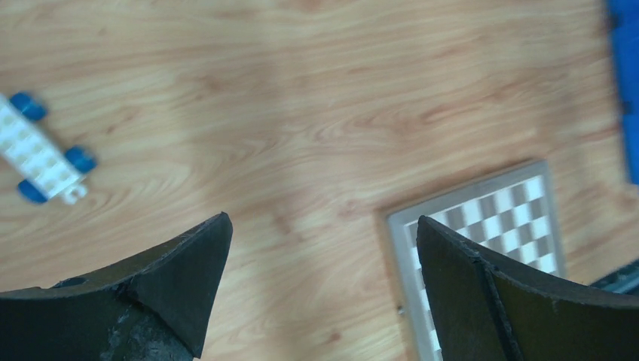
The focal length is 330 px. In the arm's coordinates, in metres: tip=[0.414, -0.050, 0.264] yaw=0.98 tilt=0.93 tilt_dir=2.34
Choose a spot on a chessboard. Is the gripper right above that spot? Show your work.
Chessboard: pixel (498, 210)
Going straight down, the gripper lands at: (263, 199)
Offset right in the picture ≈ 0.333 m
Offset up in the picture ≈ -0.014 m
Picture right, in the arm's axes = (cos(yaw), sin(yaw)) = (cos(0.98), sin(0.98)) = (0.557, 0.830)
Picture up, in the arm's axes = (-sin(yaw), cos(yaw)) = (-0.830, 0.557)
Move = offset right × picture right + offset up × picture up = 0.333 × (0.557, 0.830) + (-0.014) × (-0.830, 0.557) = (0.197, 0.269) m
New position = tip + move = (0.414, -0.050) + (0.197, 0.269) = (0.611, 0.219) m
Distance to move = √(0.197² + 0.269²) = 0.333 m
Lined up (within 0.02 m)? 0.333 ≥ 0.02, so no
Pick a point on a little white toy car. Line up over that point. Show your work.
Little white toy car: pixel (54, 171)
Going straight down, the gripper lands at: (263, 199)
Offset right in the picture ≈ -0.198 m
Offset up in the picture ≈ 0.026 m
Picture right, in the arm's axes = (cos(yaw), sin(yaw)) = (cos(0.98), sin(0.98)) = (0.557, 0.830)
Picture up, in the arm's axes = (-sin(yaw), cos(yaw)) = (-0.830, 0.557)
Move = offset right × picture right + offset up × picture up = -0.198 × (0.557, 0.830) + 0.026 × (-0.830, 0.557) = (-0.132, -0.150) m
New position = tip + move = (0.414, -0.050) + (-0.132, -0.150) = (0.282, -0.200) m
Distance to move = √((-0.132)² + (-0.150)²) = 0.200 m
Lined up already (within 0.02 m)? 0.200 ≥ 0.02, so no
